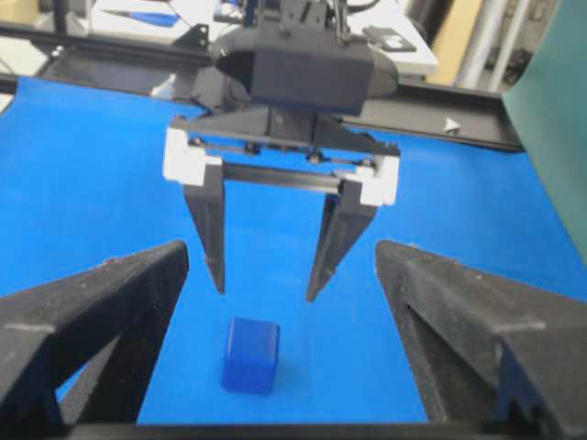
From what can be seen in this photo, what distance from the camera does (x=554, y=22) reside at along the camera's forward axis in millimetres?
846

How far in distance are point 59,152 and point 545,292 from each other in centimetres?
63.4

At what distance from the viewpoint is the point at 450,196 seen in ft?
2.353

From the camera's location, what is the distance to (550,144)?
2.550 feet

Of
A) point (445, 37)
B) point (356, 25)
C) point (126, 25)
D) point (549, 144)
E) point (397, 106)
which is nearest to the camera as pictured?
point (549, 144)

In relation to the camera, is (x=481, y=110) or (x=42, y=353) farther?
(x=481, y=110)

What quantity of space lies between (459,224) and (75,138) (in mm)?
448

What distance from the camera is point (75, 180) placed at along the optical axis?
0.622m

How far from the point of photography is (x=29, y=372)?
3.11 inches

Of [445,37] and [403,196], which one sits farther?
[445,37]

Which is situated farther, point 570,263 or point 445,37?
point 445,37

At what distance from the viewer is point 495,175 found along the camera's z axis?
2.546 feet

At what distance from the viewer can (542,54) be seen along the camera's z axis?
33.95 inches

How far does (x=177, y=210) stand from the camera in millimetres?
614

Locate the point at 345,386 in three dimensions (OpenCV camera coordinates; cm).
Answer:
(4.4, 12.8, 47.7)

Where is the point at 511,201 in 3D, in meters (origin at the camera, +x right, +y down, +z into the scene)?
(0.272, -0.032, 0.733)

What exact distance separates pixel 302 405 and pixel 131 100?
0.487m

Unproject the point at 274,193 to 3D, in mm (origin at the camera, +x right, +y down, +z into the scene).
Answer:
(-17, -37, 668)

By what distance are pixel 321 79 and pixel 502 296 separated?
0.595 ft

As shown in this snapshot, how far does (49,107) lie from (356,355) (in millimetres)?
483

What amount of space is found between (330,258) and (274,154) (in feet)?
1.320

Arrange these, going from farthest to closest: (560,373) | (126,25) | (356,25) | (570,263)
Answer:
(356,25)
(126,25)
(570,263)
(560,373)

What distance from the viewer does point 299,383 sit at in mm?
471
